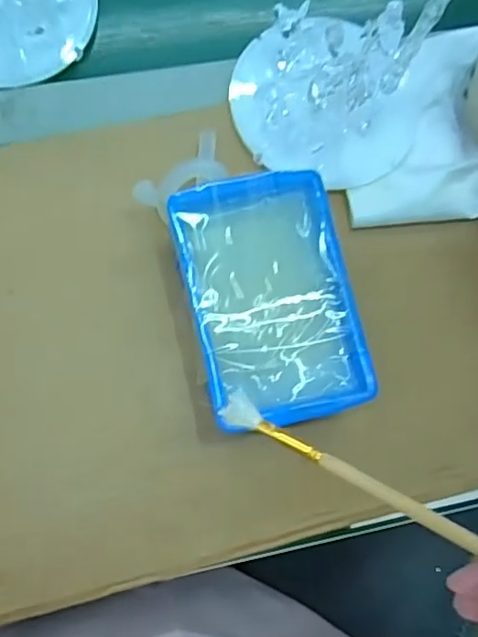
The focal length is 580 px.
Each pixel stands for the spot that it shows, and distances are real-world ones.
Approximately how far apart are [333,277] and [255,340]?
0.195 ft

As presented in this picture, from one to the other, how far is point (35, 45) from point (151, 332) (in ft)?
0.706

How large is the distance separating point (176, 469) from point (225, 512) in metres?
0.042

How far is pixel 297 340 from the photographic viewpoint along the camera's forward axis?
0.344m

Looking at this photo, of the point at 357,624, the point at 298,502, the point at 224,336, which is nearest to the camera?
the point at 224,336

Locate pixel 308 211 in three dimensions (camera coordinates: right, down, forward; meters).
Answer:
(0.039, -0.061, 0.362)

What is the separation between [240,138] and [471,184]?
0.538 ft

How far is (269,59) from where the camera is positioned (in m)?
0.436

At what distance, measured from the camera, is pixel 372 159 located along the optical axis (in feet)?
1.414

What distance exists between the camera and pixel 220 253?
34.9 centimetres

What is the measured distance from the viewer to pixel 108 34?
438mm

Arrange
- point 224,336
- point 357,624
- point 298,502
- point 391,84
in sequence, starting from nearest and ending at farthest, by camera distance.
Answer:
point 224,336
point 298,502
point 391,84
point 357,624

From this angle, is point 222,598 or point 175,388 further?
point 222,598

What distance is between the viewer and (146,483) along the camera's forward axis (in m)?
0.365

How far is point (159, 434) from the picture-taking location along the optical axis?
0.372m

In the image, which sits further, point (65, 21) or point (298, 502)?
point (65, 21)

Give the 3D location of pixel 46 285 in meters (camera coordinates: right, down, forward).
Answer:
(-0.126, -0.021, 0.374)

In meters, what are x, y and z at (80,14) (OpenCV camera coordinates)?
(-0.113, -0.211, 0.429)

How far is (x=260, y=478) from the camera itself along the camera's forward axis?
0.373 metres

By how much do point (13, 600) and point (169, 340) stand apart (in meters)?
0.191

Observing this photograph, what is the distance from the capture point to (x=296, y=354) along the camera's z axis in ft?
1.123

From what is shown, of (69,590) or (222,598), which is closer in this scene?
(69,590)

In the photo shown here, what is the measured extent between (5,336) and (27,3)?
0.218m
